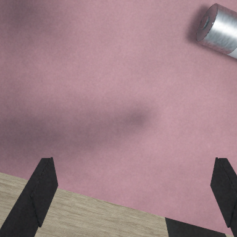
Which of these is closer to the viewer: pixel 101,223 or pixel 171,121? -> From the camera's viewpoint, the closer of pixel 101,223 and pixel 171,121 is pixel 171,121.
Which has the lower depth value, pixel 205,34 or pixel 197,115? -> Of pixel 205,34 and pixel 197,115, the one in front from the camera's view is pixel 205,34.
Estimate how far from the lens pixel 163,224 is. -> The distance from the camera to pixel 163,224 is 110.2 centimetres.
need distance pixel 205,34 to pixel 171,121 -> A straight line from pixel 205,34 to pixel 171,121 would be 6.3 centimetres long.
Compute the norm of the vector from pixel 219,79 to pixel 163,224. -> As the crow flies, pixel 219,79 to pixel 163,224 is 110.6 centimetres.
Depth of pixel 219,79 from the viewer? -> The estimated depth of pixel 219,79 from the camera is 14.6 centimetres.
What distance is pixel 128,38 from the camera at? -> The camera is separated from pixel 128,38 by 13.6 centimetres.
